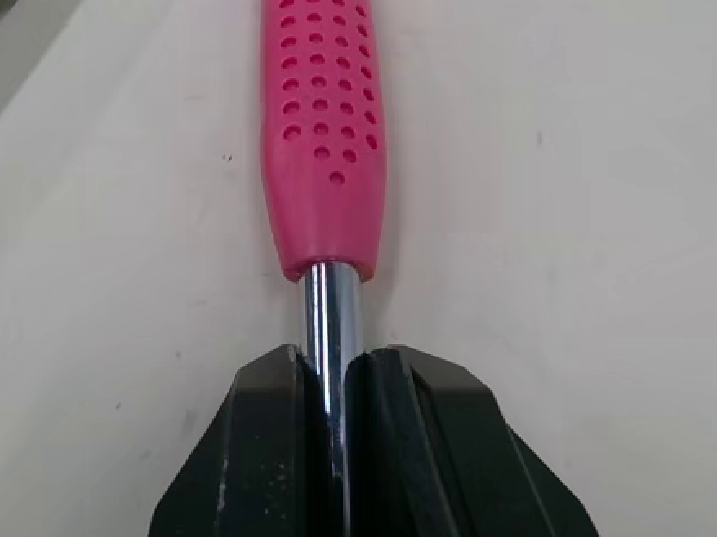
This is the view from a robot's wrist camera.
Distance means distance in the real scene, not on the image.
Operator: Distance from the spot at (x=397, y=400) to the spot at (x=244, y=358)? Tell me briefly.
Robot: 1.3 inches or so.
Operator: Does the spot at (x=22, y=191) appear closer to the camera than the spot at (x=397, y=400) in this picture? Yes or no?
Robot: no
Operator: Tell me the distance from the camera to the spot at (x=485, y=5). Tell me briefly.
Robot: Around 5.3 inches.
